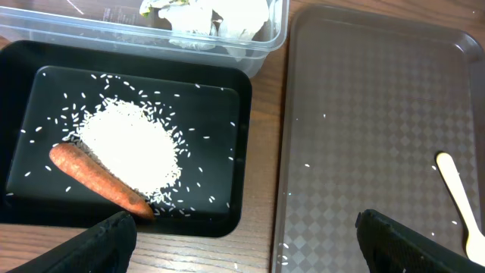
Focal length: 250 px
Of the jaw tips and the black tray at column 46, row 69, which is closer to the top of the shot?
the black tray at column 46, row 69
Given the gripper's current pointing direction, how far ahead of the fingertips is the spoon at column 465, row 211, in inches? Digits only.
6.9
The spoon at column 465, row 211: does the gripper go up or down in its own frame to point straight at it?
down
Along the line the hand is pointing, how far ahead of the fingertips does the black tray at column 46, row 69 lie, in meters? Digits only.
0.230
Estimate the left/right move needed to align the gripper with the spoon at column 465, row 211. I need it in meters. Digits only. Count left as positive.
-0.293
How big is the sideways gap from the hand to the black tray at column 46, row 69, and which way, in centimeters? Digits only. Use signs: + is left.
24.0
